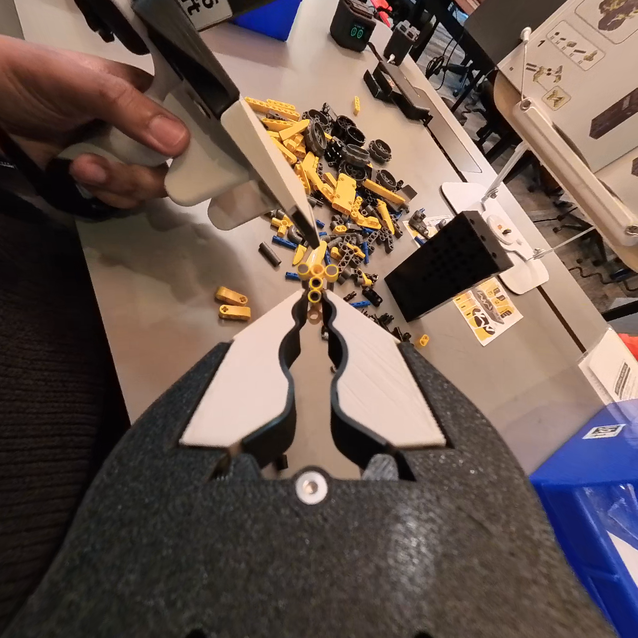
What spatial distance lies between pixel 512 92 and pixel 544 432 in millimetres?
423

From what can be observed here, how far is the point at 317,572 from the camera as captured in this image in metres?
0.042

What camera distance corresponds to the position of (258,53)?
1.264ft

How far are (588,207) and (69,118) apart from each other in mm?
479

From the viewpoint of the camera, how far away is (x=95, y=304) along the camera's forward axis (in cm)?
17.8

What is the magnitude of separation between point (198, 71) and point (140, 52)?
96mm

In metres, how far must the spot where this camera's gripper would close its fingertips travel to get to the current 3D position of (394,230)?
0.233

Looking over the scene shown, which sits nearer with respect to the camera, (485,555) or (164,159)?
(485,555)

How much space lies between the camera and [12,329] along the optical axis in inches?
5.59

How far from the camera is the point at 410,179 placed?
1.393 ft

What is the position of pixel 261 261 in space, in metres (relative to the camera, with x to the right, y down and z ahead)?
(-0.052, -0.052, 0.241)

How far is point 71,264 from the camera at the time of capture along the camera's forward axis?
181mm

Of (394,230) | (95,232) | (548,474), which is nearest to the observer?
(95,232)

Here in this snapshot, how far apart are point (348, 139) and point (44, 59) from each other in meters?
0.303

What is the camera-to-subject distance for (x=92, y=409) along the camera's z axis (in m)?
0.154

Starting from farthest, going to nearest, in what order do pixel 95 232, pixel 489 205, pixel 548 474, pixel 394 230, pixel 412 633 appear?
1. pixel 489 205
2. pixel 394 230
3. pixel 548 474
4. pixel 95 232
5. pixel 412 633

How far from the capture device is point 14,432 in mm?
128

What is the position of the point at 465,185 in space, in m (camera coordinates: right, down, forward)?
(0.270, -0.246, 0.495)

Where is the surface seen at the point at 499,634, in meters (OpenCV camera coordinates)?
(0.025, 0.043, 0.037)

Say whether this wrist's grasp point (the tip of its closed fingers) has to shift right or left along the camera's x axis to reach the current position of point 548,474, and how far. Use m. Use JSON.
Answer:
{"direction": "right", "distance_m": 0.217}

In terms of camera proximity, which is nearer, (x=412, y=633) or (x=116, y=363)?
(x=412, y=633)

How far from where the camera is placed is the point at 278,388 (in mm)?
79

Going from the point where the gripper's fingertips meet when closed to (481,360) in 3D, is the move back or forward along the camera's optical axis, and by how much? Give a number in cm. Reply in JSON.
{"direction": "forward", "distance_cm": 16.2}

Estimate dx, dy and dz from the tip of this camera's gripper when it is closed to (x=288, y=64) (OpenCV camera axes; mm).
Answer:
(-47, -374, 256)

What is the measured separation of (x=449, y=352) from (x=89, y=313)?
32.1 centimetres

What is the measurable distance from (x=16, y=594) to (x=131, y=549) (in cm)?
15.0

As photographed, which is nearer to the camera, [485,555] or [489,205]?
[485,555]
